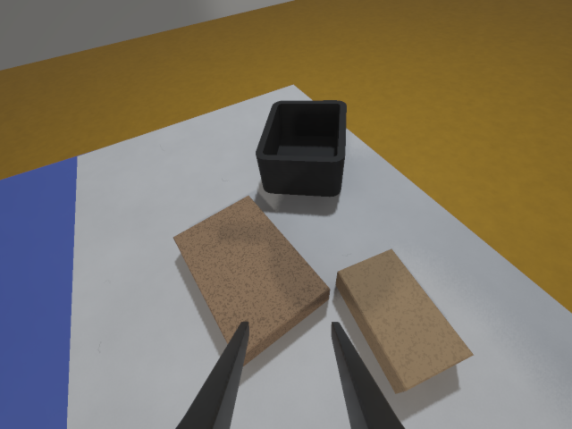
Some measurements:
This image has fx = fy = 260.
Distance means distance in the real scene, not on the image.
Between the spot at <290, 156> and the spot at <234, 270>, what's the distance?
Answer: 10 cm
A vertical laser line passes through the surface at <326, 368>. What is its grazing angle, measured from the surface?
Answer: 90 degrees
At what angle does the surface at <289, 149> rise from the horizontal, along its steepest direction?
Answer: 0 degrees
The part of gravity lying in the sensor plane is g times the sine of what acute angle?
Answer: 38 degrees
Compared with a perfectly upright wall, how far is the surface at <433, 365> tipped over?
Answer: 90 degrees
